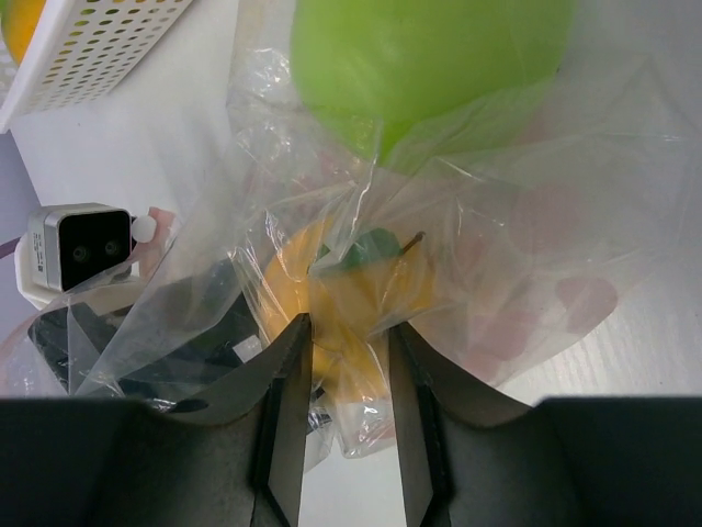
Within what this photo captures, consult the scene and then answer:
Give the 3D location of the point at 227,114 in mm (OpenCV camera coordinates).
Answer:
(-80, -96, 268)

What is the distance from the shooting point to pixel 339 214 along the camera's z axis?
151mm

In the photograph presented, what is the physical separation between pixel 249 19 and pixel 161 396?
0.649 feet

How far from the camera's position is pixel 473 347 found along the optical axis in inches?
6.60

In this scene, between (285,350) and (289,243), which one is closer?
(285,350)

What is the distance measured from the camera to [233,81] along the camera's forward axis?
251 mm

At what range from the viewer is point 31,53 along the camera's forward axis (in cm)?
22.3

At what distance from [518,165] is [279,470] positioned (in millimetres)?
132

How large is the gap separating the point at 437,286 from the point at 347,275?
33 mm

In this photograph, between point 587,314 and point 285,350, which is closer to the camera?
point 285,350

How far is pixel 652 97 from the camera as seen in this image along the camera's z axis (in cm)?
13.0

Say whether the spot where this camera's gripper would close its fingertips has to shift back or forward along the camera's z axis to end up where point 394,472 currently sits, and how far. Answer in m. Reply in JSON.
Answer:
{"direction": "forward", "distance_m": 0.116}

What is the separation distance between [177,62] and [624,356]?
0.310 m

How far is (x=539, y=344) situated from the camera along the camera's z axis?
0.171 meters

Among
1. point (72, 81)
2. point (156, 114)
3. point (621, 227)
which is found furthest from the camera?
point (156, 114)

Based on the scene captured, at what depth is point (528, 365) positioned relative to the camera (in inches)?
7.03

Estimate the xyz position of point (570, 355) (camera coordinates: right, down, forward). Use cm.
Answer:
(8.6, 3.5, 17.0)

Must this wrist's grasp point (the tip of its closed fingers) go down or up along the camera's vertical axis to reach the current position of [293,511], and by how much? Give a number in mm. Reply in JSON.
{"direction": "down", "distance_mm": 36}

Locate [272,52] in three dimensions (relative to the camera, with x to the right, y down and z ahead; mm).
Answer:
(-44, -114, 225)

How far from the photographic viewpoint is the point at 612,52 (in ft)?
0.436

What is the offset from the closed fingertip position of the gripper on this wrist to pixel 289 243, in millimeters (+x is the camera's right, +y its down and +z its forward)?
(-22, -28, 5)

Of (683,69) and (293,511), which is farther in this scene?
(683,69)

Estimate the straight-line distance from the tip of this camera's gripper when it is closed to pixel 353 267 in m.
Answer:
0.023

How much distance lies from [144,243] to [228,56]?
0.397 feet

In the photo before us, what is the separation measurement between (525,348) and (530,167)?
0.071 metres

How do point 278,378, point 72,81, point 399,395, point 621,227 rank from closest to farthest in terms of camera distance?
1. point 278,378
2. point 399,395
3. point 621,227
4. point 72,81

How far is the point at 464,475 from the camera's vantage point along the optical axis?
0.182 ft
